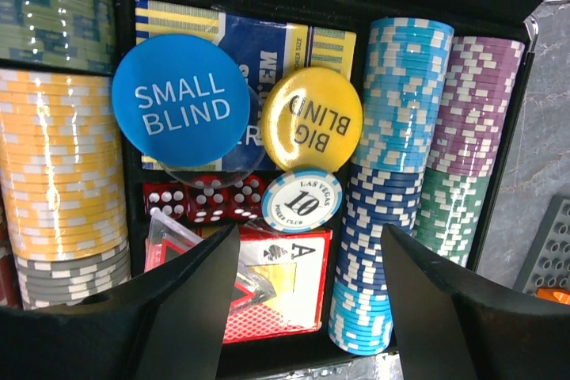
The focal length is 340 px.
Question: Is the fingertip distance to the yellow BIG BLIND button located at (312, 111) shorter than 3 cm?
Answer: No.

